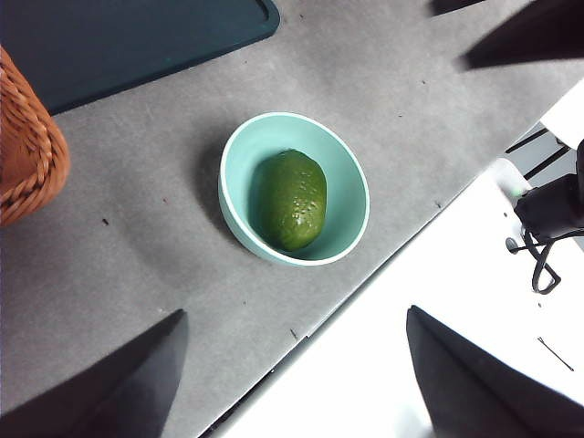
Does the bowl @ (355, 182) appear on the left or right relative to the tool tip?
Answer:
Right
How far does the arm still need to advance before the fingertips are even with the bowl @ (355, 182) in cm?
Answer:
21.7 centimetres
